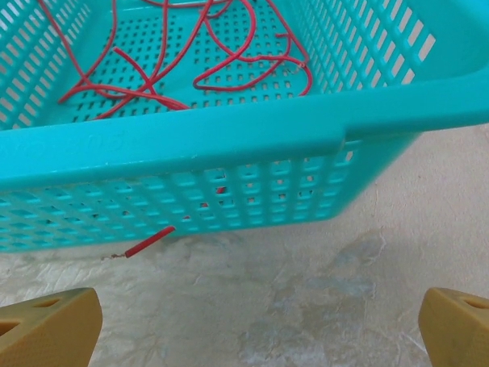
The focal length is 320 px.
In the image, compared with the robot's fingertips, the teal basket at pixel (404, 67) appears higher.
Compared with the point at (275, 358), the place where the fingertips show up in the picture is higher.
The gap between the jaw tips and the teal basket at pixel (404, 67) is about 10.7 cm.
